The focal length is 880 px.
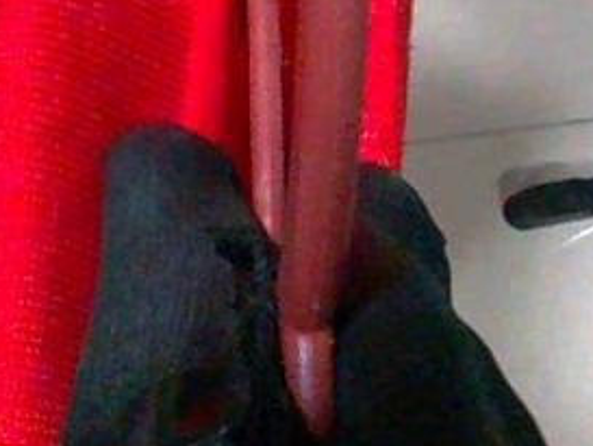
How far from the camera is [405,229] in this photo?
0.09 meters

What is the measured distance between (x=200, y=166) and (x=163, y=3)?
33 millimetres

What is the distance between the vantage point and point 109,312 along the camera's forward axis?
0.07 m

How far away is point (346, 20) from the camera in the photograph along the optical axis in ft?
0.19

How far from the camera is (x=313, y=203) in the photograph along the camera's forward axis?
0.06 meters

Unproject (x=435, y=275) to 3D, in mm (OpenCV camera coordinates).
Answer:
(12, 4, 78)

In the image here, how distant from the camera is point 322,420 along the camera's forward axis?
64 mm

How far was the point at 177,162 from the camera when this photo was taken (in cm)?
9.1

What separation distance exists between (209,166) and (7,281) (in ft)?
0.08

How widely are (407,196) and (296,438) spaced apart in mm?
39

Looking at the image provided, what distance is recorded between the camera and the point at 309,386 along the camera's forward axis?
65 mm

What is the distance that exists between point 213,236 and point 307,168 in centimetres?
1.4

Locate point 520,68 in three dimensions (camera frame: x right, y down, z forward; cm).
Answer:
(21.7, -15.2, 87.7)

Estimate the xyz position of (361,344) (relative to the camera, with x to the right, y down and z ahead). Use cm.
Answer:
(0.5, 0.9, 6.7)

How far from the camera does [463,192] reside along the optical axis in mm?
844

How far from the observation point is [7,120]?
9.7cm

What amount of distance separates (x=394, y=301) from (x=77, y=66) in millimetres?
53
